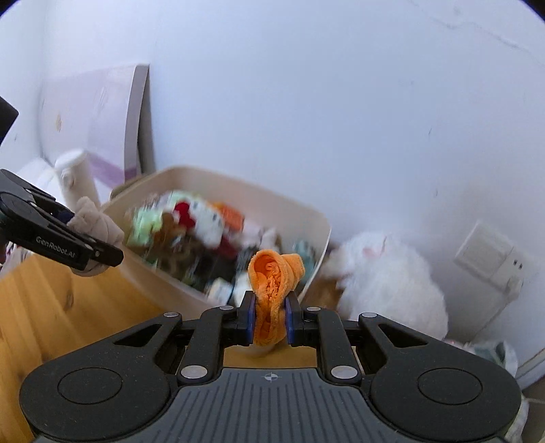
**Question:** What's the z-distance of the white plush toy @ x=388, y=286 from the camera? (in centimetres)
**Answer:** Roughly 24.5 cm.

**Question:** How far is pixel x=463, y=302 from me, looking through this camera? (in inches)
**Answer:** I'd estimate 13.5 in.

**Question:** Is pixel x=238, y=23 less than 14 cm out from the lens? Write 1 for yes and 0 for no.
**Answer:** 0

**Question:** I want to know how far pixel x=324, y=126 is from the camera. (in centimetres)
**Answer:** It's about 35.9 cm away.

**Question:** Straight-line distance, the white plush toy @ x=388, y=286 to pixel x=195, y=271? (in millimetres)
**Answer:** I get 222 mm.

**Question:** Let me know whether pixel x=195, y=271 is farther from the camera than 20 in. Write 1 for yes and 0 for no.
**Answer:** 0

